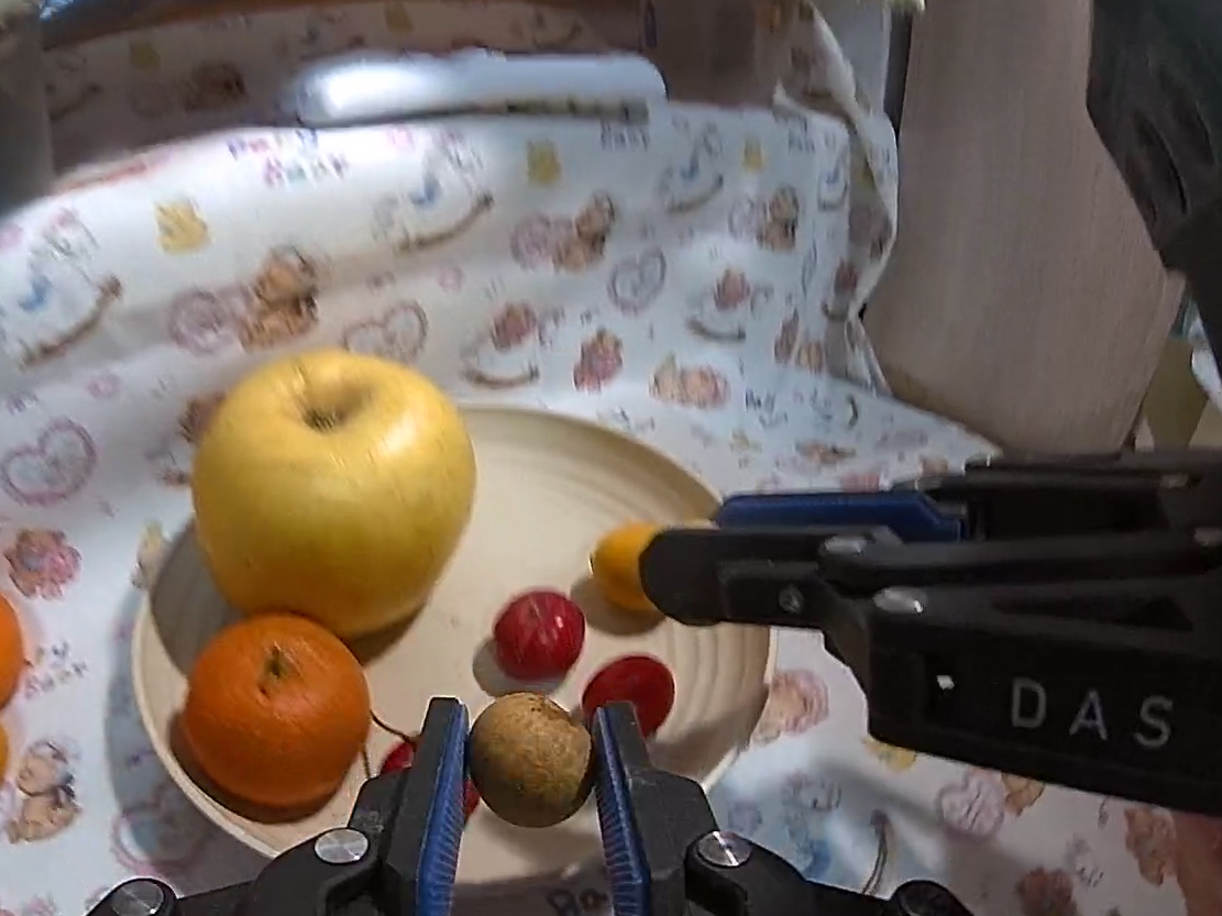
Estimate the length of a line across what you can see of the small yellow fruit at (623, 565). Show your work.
True size ~ 2.7 cm
Edge pixels: (620, 608), (626, 524)
Apparent size = sqrt((626 - 620)**2 + (608 - 524)**2) = 84 px
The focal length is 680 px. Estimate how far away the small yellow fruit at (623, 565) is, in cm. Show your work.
Distance from the camera = focal length * true size / apparent size = 680 * 2.7 / 84 = 21.9 cm
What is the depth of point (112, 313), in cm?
17.2
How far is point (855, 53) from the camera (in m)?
0.295
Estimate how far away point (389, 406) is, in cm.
18.0
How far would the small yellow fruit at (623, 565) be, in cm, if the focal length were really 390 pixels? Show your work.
Distance from the camera = focal length * true size / apparent size = 390 * 2.7 / 84 = 12.5 cm
